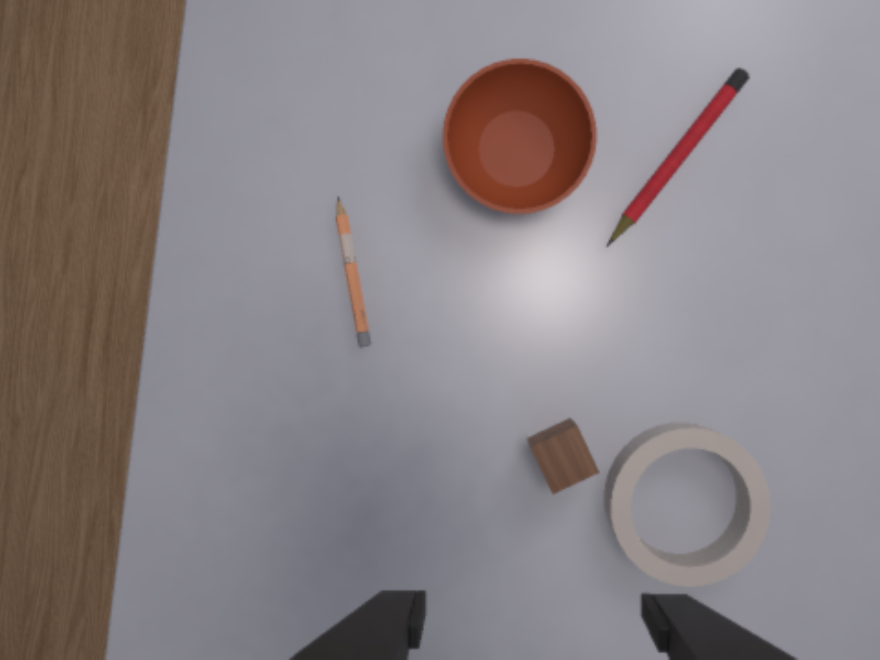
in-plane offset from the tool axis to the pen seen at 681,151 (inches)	right by 4.5, up by 6.2
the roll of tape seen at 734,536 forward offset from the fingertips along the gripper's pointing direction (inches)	11.6
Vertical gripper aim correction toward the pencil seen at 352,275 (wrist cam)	up
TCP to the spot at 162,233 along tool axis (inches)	12.1
